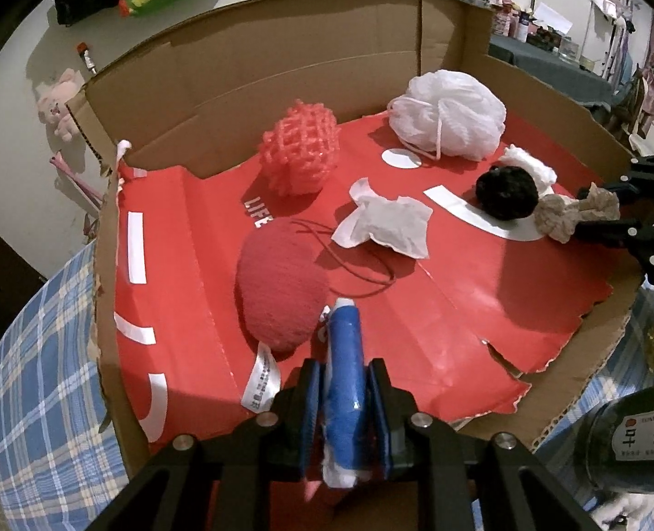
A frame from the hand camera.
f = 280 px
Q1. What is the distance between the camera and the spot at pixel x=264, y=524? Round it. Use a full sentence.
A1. The spot at pixel x=264, y=524 appears at a camera distance of 4 cm.

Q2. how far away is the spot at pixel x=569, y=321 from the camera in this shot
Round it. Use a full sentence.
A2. The spot at pixel x=569, y=321 has a depth from the camera of 11 cm.

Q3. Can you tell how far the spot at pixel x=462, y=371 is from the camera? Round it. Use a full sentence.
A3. Relative to the camera, the spot at pixel x=462, y=371 sits at a depth of 11 cm.

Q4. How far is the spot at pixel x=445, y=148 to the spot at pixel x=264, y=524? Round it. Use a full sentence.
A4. A string stretched from the spot at pixel x=445, y=148 to the spot at pixel x=264, y=524 would measure 24 cm.

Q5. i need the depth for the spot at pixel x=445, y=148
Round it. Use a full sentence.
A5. From the viewpoint of this photo, the spot at pixel x=445, y=148 is 19 cm away.

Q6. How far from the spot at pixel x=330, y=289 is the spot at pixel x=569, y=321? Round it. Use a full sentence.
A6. The vector from the spot at pixel x=569, y=321 to the spot at pixel x=330, y=289 has a length of 14 cm.

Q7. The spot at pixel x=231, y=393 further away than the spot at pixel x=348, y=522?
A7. yes

